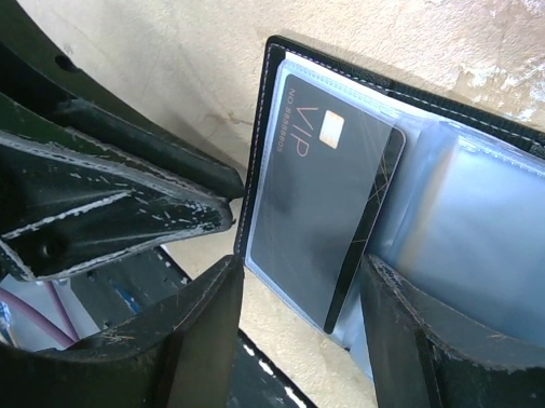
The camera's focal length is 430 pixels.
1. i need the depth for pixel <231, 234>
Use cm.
21.2 cm.
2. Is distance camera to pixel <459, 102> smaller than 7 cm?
No.
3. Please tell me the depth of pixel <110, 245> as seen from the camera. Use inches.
6.4 in.
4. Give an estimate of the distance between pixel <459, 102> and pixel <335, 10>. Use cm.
5.4 cm.
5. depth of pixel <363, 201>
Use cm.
13.9 cm.
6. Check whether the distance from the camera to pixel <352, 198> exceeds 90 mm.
Yes.
